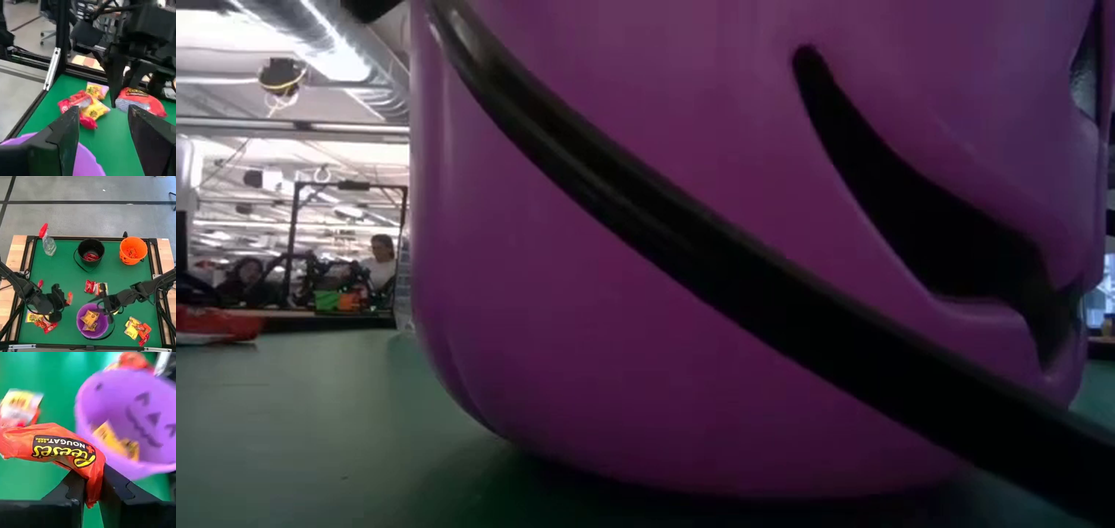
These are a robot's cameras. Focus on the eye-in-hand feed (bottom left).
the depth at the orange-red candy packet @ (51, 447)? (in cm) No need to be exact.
approx. 8 cm
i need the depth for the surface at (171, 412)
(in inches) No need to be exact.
approx. 11 in
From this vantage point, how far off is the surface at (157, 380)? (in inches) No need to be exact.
approx. 11 in
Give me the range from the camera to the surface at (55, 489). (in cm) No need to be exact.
approx. 7 cm
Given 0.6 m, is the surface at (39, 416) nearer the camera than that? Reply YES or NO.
YES
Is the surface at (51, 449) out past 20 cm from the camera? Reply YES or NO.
NO
